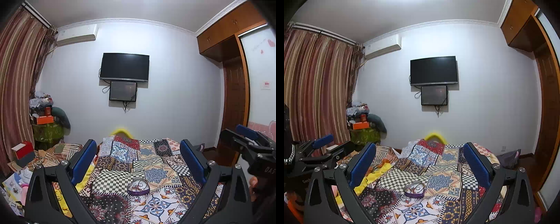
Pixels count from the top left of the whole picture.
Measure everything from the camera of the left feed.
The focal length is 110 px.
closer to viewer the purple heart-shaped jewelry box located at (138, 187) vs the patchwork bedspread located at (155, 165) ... the purple heart-shaped jewelry box
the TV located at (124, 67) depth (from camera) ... 147 cm
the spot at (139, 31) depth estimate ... 149 cm
